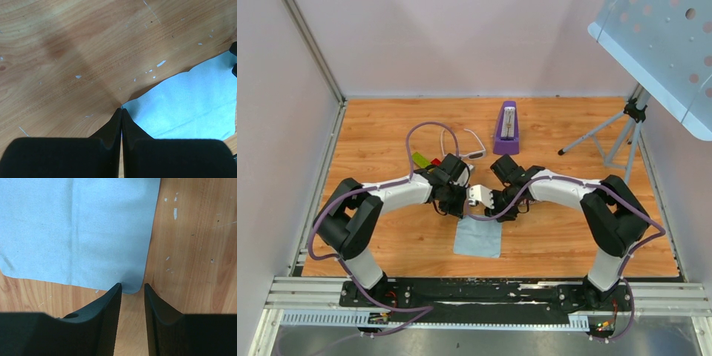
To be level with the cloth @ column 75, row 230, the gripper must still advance 2.9 centimetres.
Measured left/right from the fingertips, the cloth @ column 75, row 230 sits 4.8 centimetres left.
